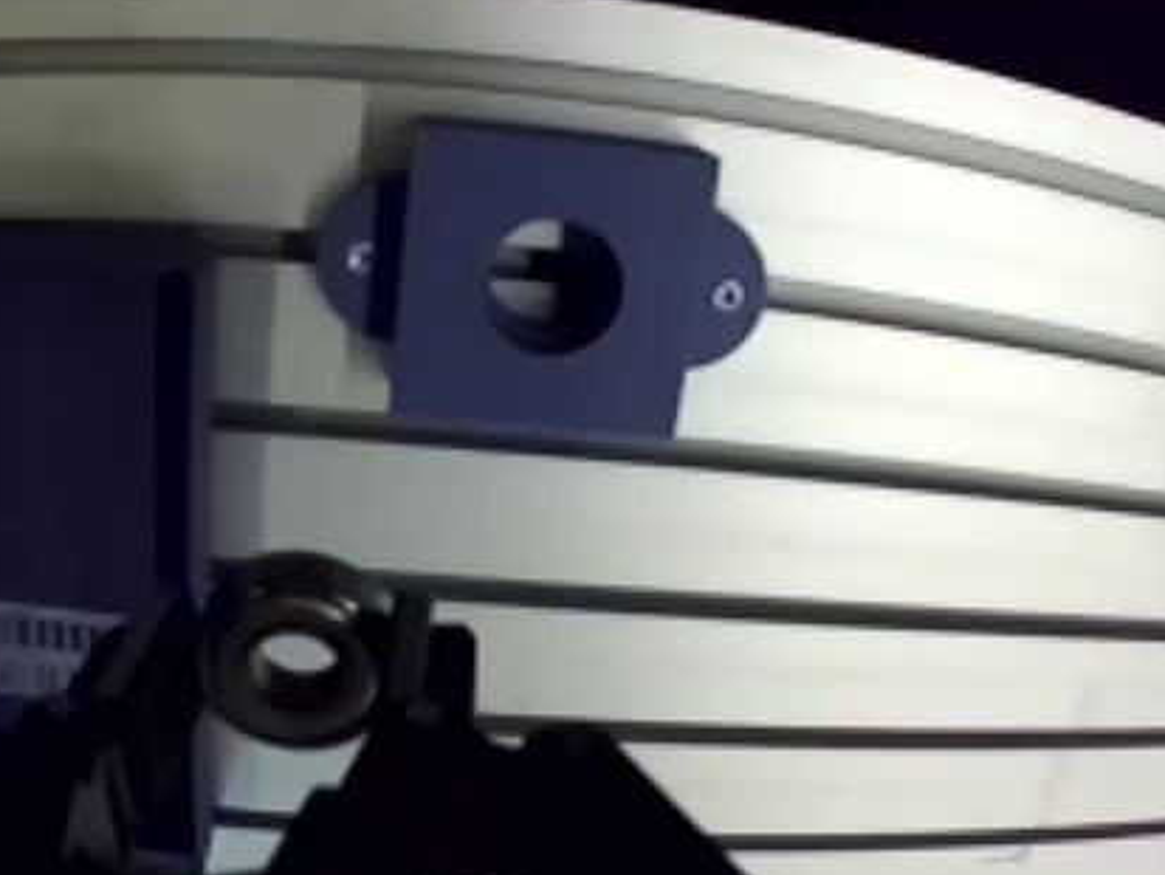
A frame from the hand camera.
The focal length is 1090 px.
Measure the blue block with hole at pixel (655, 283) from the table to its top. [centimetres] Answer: 2.6
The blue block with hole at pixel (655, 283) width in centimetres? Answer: 7.6
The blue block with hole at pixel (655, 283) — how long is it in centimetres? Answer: 11.6
